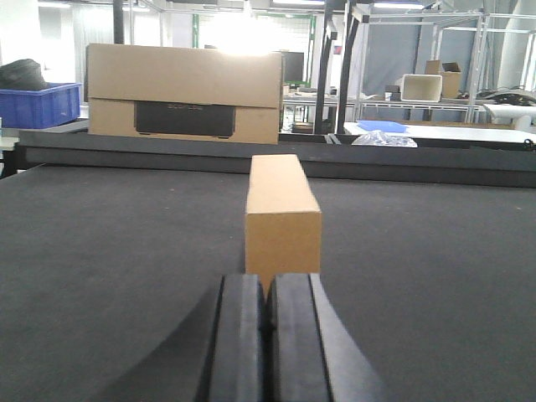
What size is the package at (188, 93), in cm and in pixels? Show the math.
Actual size: about 46.2 cm
Edges: (89, 88), (280, 98)
Size in the image = sqrt((280 - 89)^2 + (98 - 88)^2) = 191 px
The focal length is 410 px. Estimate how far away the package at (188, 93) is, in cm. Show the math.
Depth = focal length * actual size / size in the image = 410 * 46.2 / 191 = 99.2 cm
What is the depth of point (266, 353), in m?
0.09
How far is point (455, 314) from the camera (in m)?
0.45
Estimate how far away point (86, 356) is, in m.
0.36
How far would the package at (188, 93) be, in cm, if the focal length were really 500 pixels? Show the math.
Depth = focal length * actual size / size in the image = 500 * 46.2 / 191 = 120.9 cm
